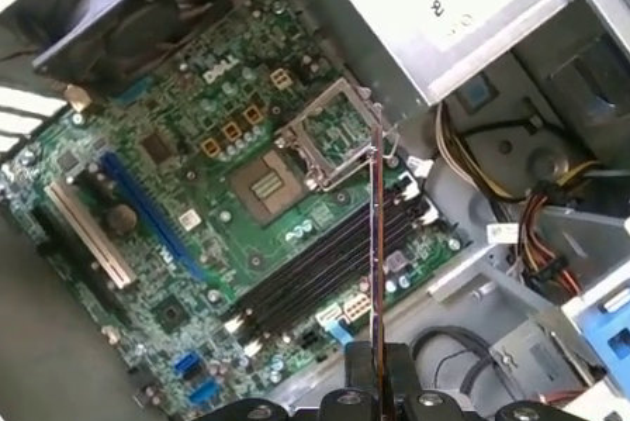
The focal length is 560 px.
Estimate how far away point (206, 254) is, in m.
0.390
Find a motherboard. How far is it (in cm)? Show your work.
Pixel: (194, 203)
Edges: (87, 310), (374, 112)
Span in the image = sqrt((374 - 87)^2 + (310 - 112)^2) = 349 px
Real span: about 24.6 cm
Depth = focal length * real span / span in the image = 560 * 24.6 / 349 = 39.5 cm
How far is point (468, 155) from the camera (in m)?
0.385
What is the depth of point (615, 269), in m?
0.240
